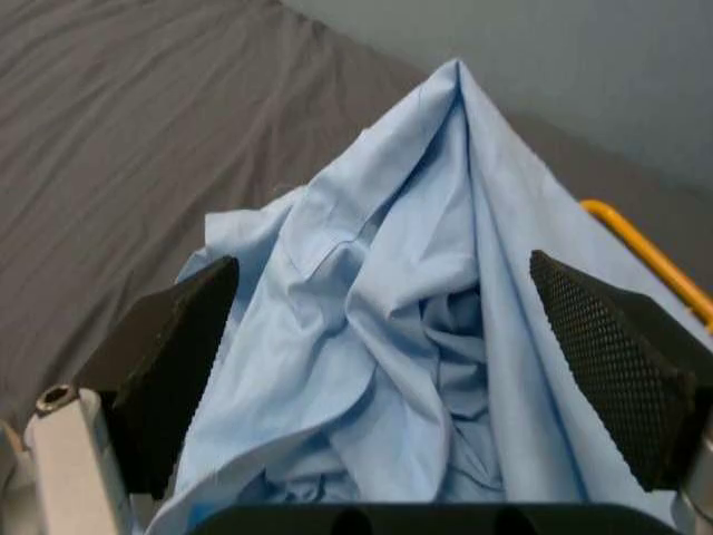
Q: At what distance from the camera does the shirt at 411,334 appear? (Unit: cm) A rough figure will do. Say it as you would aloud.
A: Twenty-one centimetres
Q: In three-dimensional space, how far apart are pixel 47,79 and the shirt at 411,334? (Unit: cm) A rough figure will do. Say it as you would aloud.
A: Sixty-eight centimetres
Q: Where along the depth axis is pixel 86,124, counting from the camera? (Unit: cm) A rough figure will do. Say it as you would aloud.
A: Fifty centimetres
